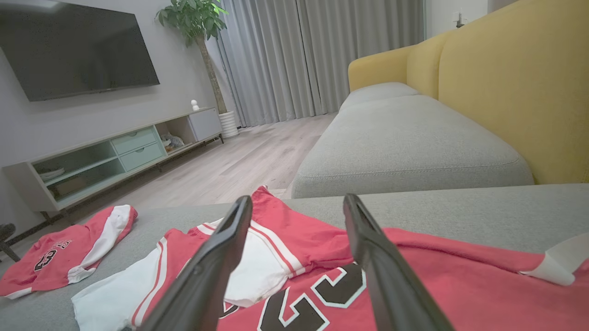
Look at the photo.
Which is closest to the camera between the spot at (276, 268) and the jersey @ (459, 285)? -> the jersey @ (459, 285)
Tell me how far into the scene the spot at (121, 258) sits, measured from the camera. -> approx. 34.8 centimetres
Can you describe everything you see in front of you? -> Red and white clothing with dark numbers is spread over a grey cushioned surface, with my two dark gripper fingers in front of it. Behind it, a grey seat with a yellow backrest is on the right, and a low cabinet stands below a wall-mounted screen on the left. A potted plant and long grey curtains are at the back of the room.
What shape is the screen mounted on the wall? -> A flat rectangle.
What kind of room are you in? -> I'm in what looks like a living room.
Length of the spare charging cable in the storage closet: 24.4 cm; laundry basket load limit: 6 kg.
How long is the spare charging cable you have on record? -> The spare charging cable is 24.4 cm long.
